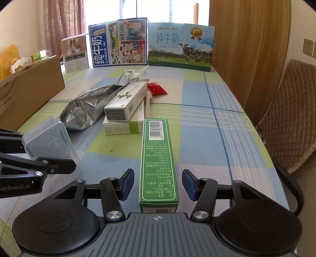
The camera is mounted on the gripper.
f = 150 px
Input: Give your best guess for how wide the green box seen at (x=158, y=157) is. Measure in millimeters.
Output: 26
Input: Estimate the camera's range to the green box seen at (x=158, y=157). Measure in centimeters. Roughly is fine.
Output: 12
